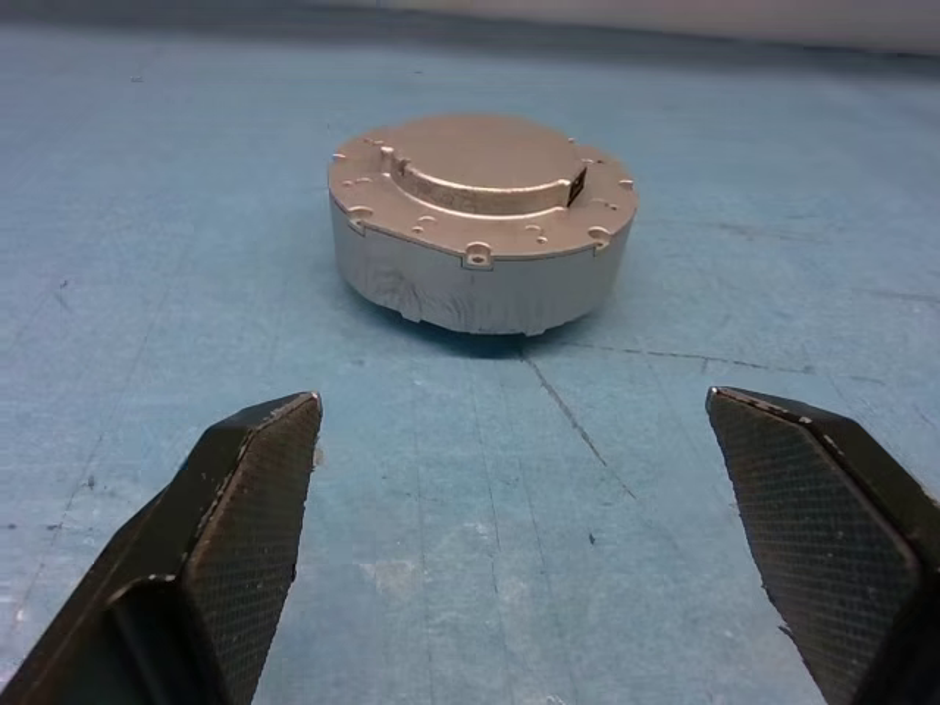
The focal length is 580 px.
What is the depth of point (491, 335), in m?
0.233
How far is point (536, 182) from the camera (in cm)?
21.1
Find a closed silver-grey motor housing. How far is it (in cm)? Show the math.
Location: (482, 228)
Edges: (332, 219), (629, 229)
Size in pixels = √((629 - 332)² + (229 - 219)²) = 297 px
Actual size ≈ 10.9 cm
Depth = focal length × actual size / size in pixels = 580 × 10.9 / 297 = 21.3 cm
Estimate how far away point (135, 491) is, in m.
0.171
